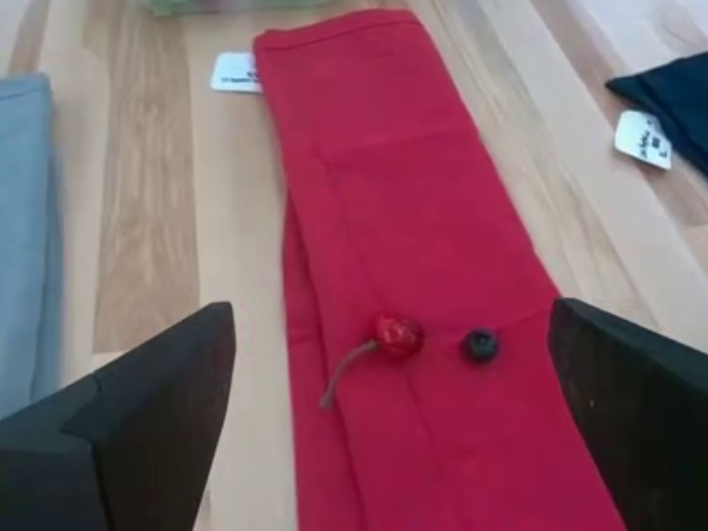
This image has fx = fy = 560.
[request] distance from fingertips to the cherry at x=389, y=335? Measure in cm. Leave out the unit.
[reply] 12.7
